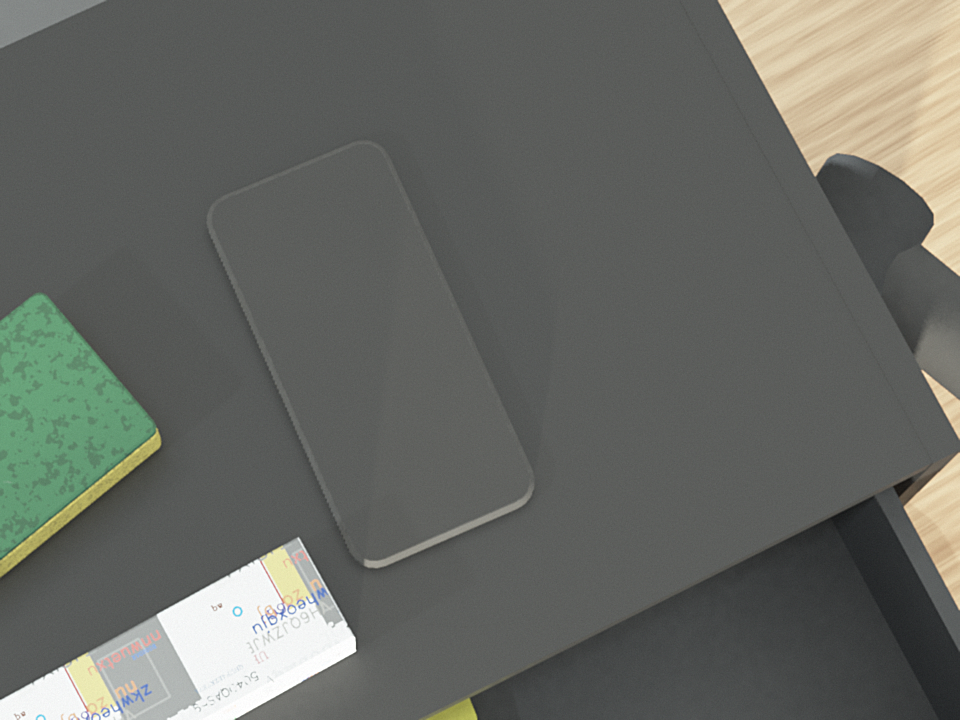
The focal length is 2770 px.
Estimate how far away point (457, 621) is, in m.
1.049
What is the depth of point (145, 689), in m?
1.000
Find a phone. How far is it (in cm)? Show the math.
Pixel: (370, 353)
Edges: (290, 168), (452, 536)
Size in the image = sqrt((452 - 290)**2 + (536 - 168)**2) = 402 px
Real size ~ 15.8 cm
Depth = focal length * real size / size in the image = 2770 * 15.8 / 402 = 108.9 cm
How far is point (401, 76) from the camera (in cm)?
109.8
